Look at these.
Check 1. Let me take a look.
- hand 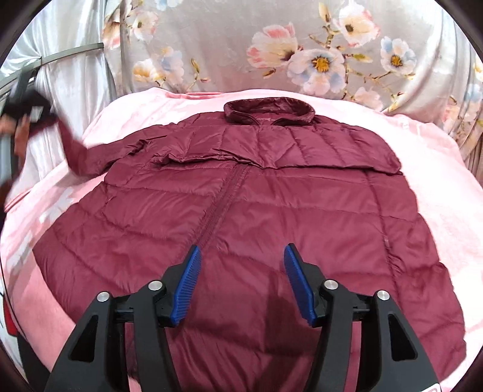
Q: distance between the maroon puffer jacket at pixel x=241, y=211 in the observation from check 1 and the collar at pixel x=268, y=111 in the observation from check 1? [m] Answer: Roughly 0.385m.
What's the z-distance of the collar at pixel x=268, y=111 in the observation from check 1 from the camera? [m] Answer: Roughly 0.462m.
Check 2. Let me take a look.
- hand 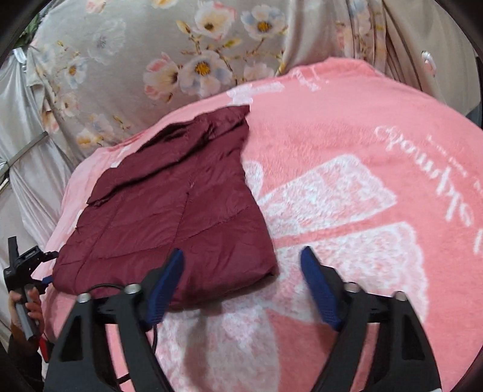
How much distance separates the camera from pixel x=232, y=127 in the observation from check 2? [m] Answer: Roughly 0.334m.
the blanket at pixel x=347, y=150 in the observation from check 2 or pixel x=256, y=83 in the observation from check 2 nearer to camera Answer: The blanket at pixel x=347, y=150 in the observation from check 2.
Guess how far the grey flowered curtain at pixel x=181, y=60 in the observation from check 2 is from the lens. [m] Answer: Roughly 0.552m.
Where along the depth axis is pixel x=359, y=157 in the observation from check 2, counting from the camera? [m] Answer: Roughly 0.175m.
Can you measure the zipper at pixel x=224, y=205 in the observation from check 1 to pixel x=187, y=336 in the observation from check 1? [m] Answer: Roughly 0.132m.
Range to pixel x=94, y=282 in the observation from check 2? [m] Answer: Roughly 0.154m.
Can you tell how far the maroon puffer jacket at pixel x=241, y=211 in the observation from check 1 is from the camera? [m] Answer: Roughly 0.184m.
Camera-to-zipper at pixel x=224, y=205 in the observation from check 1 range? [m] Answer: Roughly 0.194m.
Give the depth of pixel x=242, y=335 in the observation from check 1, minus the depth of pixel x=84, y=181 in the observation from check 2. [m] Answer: -0.557m.
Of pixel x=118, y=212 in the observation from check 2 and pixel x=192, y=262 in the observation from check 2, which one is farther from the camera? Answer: Pixel x=118, y=212 in the observation from check 2.
